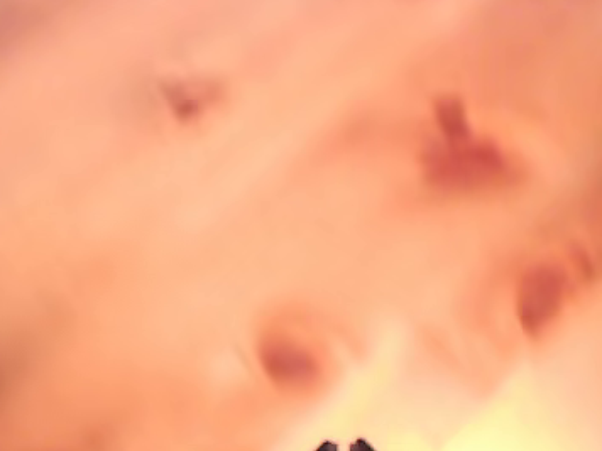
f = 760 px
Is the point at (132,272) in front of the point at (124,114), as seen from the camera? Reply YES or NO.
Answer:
YES
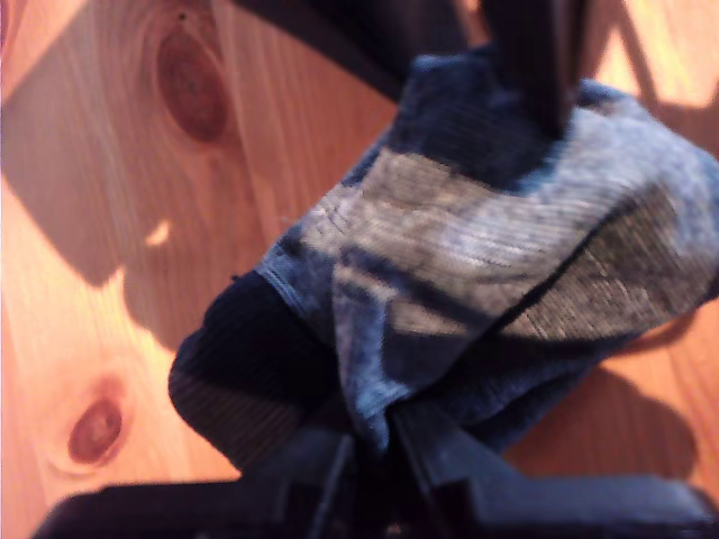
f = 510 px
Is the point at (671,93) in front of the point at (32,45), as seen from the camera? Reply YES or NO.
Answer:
YES
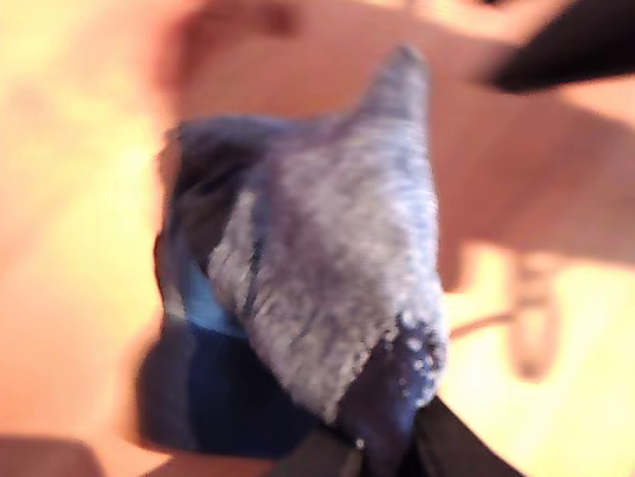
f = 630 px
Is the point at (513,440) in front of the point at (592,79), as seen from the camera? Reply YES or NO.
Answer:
NO
